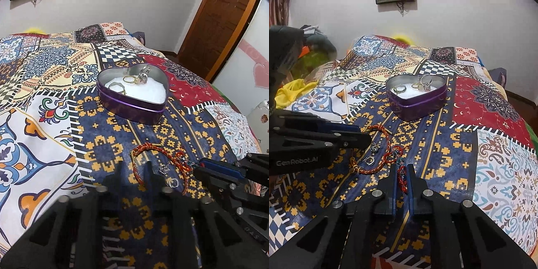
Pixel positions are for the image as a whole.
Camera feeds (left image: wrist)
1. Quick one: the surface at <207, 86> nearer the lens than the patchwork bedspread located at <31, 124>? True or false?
False.
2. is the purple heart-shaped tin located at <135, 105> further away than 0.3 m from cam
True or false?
False.
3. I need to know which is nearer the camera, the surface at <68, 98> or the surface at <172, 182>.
The surface at <172, 182>.
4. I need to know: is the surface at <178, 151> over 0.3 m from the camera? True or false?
False.
